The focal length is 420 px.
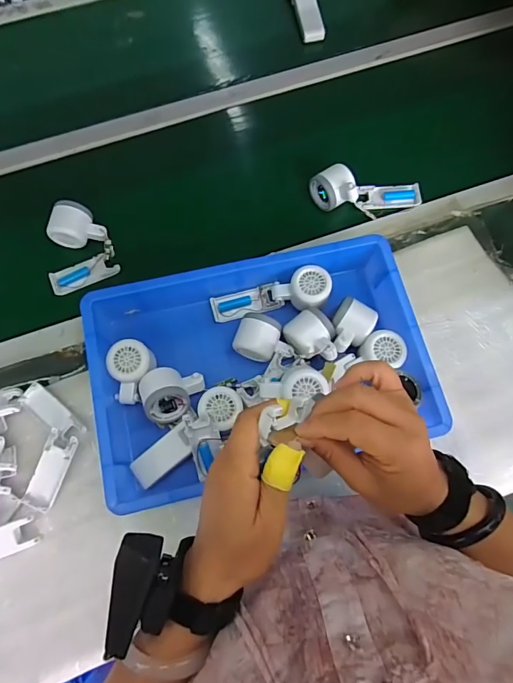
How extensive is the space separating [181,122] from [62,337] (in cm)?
43.9

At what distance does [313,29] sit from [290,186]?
299mm

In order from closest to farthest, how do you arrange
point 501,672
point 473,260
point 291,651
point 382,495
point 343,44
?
point 501,672
point 291,651
point 382,495
point 473,260
point 343,44

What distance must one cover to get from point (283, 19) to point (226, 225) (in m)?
0.416

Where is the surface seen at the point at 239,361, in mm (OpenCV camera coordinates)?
(-25, 28, 600)

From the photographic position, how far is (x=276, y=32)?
2.700ft

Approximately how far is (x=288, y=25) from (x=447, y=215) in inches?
19.75

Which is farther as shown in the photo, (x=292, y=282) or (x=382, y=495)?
(x=292, y=282)

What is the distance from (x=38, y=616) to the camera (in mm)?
523

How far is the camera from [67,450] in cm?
56.5

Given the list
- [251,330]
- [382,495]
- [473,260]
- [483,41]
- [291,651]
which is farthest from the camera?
[483,41]

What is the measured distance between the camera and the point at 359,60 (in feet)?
2.578

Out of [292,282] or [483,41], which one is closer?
[292,282]

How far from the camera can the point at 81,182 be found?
2.493 feet

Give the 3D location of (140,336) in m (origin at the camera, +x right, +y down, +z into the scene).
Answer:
(-0.168, -0.008, 0.611)

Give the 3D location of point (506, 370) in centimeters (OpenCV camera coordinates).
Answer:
(36.2, 4.2, 60.9)

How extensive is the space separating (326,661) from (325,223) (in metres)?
0.618

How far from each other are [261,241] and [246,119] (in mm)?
217

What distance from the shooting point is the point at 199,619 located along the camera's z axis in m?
0.285

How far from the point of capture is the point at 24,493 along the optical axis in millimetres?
561

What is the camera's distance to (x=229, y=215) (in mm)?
831

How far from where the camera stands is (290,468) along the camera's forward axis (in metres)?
0.280

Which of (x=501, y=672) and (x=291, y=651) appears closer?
(x=501, y=672)
